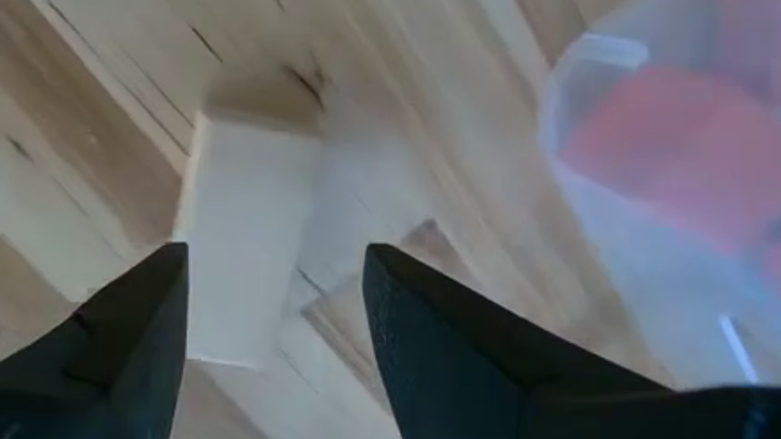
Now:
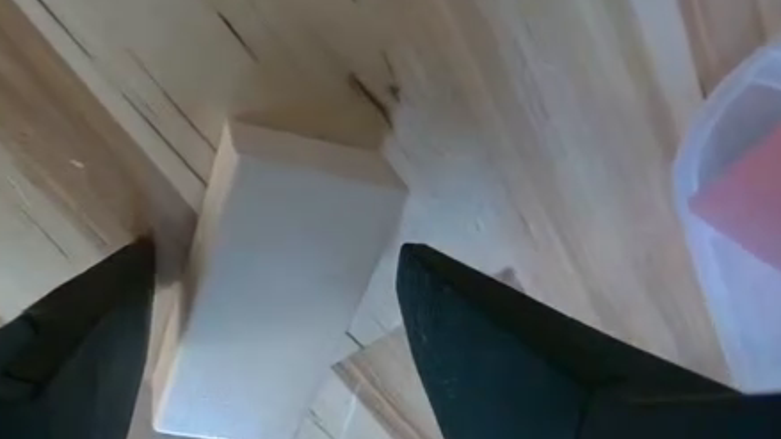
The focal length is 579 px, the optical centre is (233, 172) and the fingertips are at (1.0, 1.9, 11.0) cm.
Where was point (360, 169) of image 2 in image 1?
[300, 138]
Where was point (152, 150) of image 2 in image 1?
[147, 129]
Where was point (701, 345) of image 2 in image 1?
[598, 283]
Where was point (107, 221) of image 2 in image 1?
[116, 186]
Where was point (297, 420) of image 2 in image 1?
[268, 352]
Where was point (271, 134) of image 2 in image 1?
[233, 114]
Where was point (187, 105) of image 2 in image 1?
[171, 93]
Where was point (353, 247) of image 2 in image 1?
[300, 202]
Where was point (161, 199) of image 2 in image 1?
[154, 167]
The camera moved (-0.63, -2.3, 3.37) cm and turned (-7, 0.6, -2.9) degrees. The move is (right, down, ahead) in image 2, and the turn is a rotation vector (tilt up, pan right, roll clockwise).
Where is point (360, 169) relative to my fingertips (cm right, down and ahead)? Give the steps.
Same point in image 1: (300, 138)
Lens distortion: small
With the camera's turn undone = (300, 138) rotated by (7, -0.6, 2.9) degrees = (298, 70)
Shift in y = 70 - 169 = -99 px
Pixels from centre = 70 - 172 = -102 px
Depth = (focal length * move down - pixels from centre * move ahead) / shift = (579 * (-2.3) - (-102) * 3.37) / (-99) = (-1331.7 - (-343.74)) / (-99) = -987.96 / (-99) = 10.0 cm
Right of the camera = (x - centre x) * depth / focal length = (360 - 233) * 10.0 / 579 = 2.2 cm
Down from the camera = (y - centre y) * depth / focal length = (169 - 172) * 10.0 / 579 = -0.1 cm
Offset = (right, down, depth) - fingertips = (2.2, -0.1, 10.0) - (1.0, 1.9, 11.0) = (1.2, -2.0, -1.0) cm
Between the fingers? no
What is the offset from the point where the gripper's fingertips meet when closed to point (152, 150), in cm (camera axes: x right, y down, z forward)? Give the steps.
Same point in image 1: (147, 129)
Lens distortion: small
With the camera's turn undone = (147, 129) rotated by (7, -0.6, 2.9) degrees = (143, 52)
Shift in y = 52 - 150 = -98 px
Pixels from centre = 52 - 172 = -120 px
Depth = (focal length * move down - pixels from centre * move ahead) / shift = (579 * (-2.3) - (-120) * 3.37) / (-98) = (-1331.7 - (-404.4)) / (-98) = -927.3 / (-98) = 9.5 cm
Right of the camera = (x - centre x) * depth / focal length = (152 - 233) * 9.5 / 579 = -1.3 cm
Down from the camera = (y - centre y) * depth / focal length = (150 - 172) * 9.5 / 579 = -0.4 cm
Offset = (right, down, depth) - fingertips = (-1.3, -0.4, 9.5) - (1.0, 1.9, 11.0) = (-2.3, -2.3, -1.5) cm
Between the fingers? no
